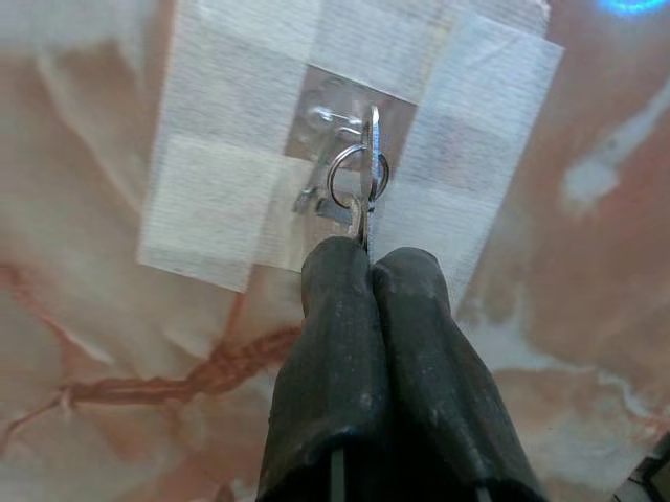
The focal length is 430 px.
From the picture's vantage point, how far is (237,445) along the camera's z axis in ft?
0.52

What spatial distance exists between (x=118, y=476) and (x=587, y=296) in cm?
18.3

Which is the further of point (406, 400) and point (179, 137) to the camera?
point (179, 137)

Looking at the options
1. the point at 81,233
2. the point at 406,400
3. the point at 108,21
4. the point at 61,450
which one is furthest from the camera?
the point at 61,450

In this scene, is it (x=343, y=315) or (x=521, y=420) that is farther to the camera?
(x=521, y=420)

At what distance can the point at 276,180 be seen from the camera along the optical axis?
0.391 feet

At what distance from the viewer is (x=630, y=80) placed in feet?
0.37

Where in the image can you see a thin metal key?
[372, 173]

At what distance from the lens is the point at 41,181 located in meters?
0.12

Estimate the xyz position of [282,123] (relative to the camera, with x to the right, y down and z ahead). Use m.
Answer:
(-0.016, -0.035, 0.113)

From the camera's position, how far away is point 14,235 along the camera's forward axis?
0.400 ft

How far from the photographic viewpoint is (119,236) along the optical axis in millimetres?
123

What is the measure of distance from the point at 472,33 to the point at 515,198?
0.05 meters

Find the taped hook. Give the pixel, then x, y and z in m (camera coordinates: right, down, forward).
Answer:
(333, 124), at (-0.002, -0.035, 0.114)

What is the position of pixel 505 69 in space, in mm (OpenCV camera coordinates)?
(43, -49, 111)

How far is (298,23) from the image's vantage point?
0.10 meters

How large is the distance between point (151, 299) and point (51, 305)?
1.22 inches

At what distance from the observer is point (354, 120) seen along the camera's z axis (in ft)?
0.37
